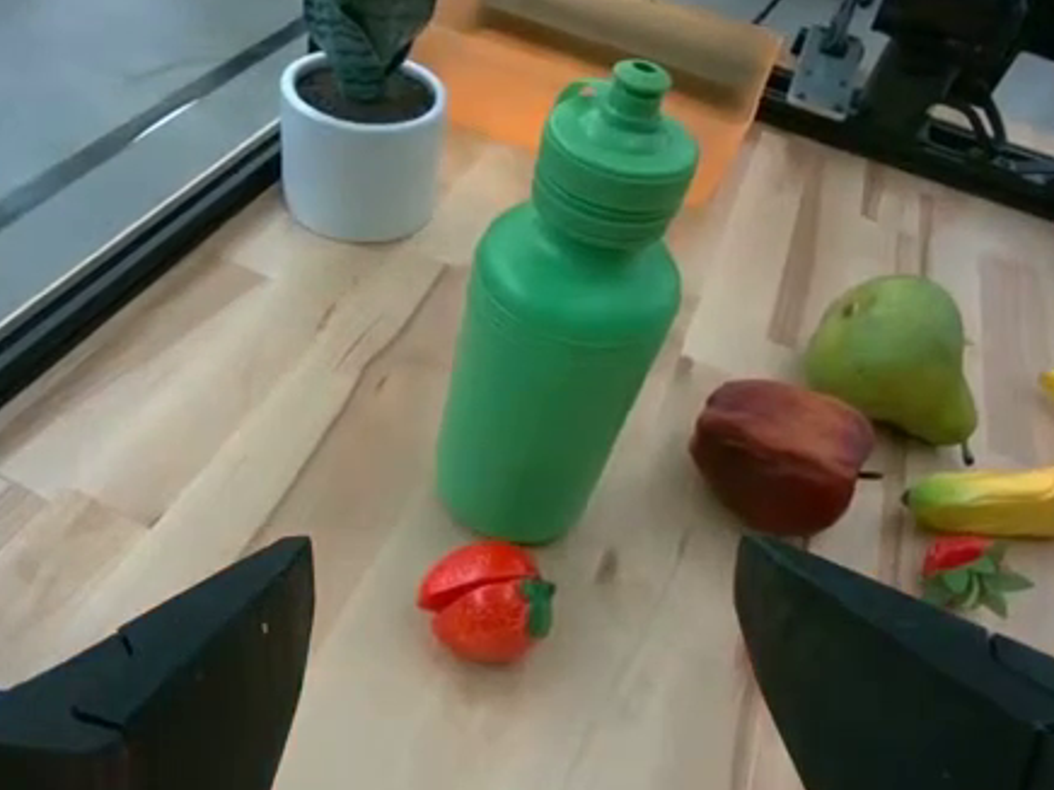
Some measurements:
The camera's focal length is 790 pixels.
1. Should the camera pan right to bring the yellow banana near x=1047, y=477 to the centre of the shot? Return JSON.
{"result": "yes"}
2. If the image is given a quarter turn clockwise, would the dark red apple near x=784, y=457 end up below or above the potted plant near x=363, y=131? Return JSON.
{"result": "below"}
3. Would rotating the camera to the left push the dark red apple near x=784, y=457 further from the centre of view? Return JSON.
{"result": "yes"}
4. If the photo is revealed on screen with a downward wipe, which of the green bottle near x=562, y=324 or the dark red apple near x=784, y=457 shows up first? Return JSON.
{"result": "the green bottle"}
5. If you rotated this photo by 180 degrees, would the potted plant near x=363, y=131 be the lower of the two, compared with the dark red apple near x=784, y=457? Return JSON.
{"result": "yes"}
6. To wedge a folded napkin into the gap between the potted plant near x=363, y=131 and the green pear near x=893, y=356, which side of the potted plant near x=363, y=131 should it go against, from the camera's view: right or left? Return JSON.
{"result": "right"}
